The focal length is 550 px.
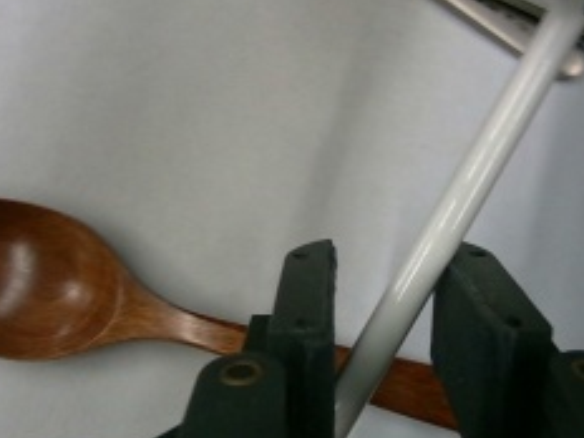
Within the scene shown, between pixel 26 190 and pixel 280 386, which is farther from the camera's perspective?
pixel 26 190

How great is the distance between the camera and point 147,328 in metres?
0.144

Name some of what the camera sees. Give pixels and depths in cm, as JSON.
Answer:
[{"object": "brown wooden spoon", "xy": [6, 275], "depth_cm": 14.7}]

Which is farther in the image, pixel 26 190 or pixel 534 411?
pixel 26 190

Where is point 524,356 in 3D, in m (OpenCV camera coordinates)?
(0.031, 0.018, 0.070)

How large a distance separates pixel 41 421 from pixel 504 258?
0.445 feet

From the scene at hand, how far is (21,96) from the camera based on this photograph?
17.9cm

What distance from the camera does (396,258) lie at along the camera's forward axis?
0.151m

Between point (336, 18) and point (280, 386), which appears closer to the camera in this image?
point (280, 386)

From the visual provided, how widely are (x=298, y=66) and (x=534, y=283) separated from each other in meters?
0.094

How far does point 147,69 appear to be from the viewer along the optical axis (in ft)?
0.578

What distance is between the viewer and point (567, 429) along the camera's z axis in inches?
2.36

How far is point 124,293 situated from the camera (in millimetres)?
147

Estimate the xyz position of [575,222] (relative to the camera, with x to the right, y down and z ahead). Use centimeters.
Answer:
(8.0, 0.1, 14.7)

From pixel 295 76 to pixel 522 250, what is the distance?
0.084m

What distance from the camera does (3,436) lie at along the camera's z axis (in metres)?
0.154

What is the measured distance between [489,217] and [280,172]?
0.202 feet

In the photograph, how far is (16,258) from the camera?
0.487 feet
